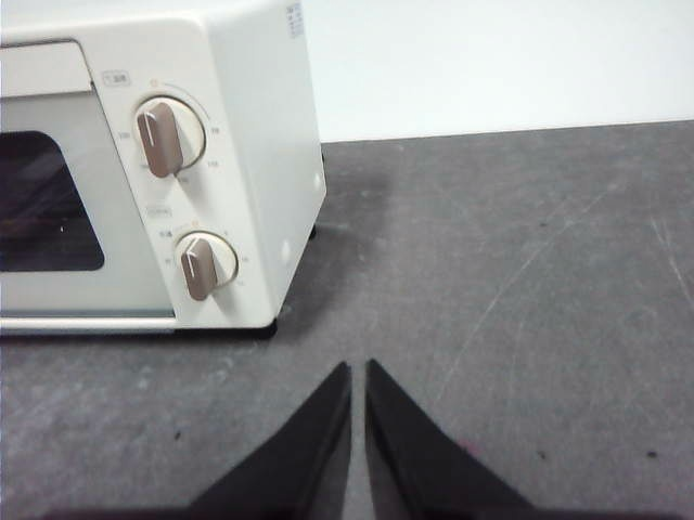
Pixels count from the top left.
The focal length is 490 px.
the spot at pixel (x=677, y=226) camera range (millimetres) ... 424
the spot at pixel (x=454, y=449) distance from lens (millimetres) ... 80
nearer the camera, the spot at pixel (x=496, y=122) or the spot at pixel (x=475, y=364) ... spot at pixel (x=475, y=364)
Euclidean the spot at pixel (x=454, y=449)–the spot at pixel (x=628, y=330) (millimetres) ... 284
